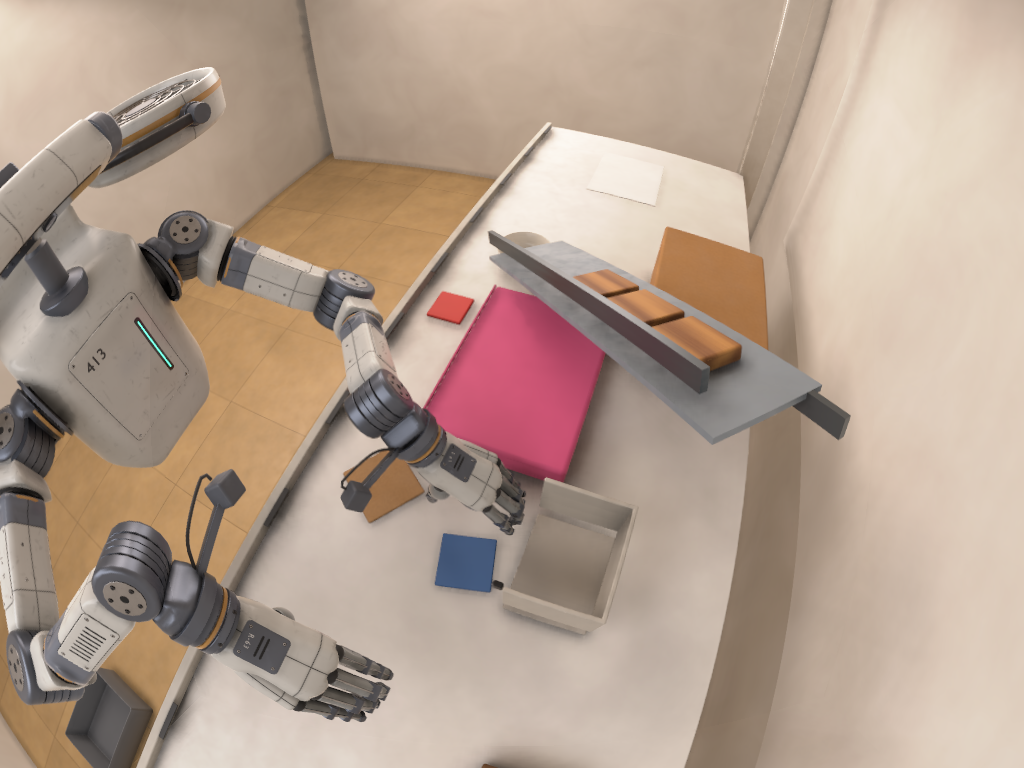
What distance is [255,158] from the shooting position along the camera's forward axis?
2.453m

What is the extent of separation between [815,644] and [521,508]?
2.042ft

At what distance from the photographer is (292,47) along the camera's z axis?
227.5cm

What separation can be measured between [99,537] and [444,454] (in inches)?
77.48

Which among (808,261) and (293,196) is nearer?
(808,261)

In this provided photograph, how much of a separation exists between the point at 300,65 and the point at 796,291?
3.260 metres

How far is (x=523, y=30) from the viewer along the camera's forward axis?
6.470 feet

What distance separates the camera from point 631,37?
1825 mm

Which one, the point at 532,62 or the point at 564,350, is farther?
the point at 532,62

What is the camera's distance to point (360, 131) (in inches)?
111.14

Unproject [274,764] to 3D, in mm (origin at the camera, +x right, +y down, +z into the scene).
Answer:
(-328, 525, 422)

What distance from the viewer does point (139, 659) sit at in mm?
1091

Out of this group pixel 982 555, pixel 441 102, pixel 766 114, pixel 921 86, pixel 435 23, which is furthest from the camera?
pixel 441 102

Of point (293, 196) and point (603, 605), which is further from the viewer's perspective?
point (293, 196)

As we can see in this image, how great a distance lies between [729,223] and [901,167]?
0.533 meters

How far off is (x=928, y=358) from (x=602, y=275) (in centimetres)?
58.5

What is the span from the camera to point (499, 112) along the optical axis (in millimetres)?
2431

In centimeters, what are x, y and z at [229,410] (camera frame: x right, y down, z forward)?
(-123.0, 11.5, 174.9)

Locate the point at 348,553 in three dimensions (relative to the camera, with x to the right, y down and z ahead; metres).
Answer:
(-0.242, 0.251, 0.623)

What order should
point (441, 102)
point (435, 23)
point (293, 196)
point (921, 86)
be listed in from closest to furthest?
point (921, 86) → point (435, 23) → point (441, 102) → point (293, 196)

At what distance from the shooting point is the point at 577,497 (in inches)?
21.82

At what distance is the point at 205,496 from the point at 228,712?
1325 millimetres

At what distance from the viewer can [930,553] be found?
16.70 inches
